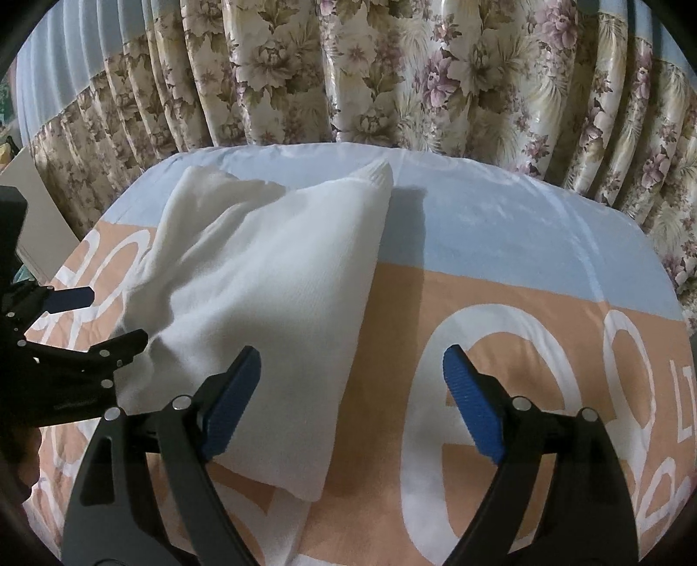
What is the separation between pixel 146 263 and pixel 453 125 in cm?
52.0

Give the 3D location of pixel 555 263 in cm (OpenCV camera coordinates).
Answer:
(22.1, -1.6, 22.4)

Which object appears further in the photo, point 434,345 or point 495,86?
point 495,86

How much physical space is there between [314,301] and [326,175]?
0.763 feet

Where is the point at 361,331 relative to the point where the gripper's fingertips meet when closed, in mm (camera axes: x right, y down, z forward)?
(8, 3, 65)

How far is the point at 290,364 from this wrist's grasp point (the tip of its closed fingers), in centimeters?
3.4

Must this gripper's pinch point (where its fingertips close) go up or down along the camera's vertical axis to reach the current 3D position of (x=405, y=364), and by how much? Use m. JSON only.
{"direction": "down", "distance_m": 0.023}

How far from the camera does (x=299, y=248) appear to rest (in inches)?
7.22

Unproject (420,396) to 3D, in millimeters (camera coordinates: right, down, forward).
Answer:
(46, 75, 156)

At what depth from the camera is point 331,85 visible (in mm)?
469

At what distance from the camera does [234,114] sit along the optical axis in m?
0.587

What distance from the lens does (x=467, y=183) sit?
31.3cm

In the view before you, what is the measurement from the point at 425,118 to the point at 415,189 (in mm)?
257

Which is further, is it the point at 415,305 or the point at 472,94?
the point at 472,94

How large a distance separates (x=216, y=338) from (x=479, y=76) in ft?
1.995

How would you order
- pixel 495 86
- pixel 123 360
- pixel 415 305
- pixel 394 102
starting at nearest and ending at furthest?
pixel 123 360, pixel 415 305, pixel 495 86, pixel 394 102

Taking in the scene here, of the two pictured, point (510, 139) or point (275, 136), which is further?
point (275, 136)

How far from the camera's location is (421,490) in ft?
0.378

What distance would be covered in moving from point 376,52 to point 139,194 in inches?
21.64

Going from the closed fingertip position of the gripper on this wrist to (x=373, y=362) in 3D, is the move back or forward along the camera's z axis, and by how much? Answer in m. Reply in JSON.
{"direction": "forward", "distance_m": 0.049}

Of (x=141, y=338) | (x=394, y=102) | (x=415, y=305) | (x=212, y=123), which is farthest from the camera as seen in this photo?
(x=212, y=123)

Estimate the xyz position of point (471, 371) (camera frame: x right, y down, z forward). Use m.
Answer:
(0.047, 0.035, 0.091)

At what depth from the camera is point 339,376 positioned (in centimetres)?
14.1

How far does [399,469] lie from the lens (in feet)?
0.427

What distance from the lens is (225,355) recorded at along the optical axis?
14.0 centimetres

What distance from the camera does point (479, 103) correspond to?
0.432 m

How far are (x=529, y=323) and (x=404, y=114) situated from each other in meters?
0.540
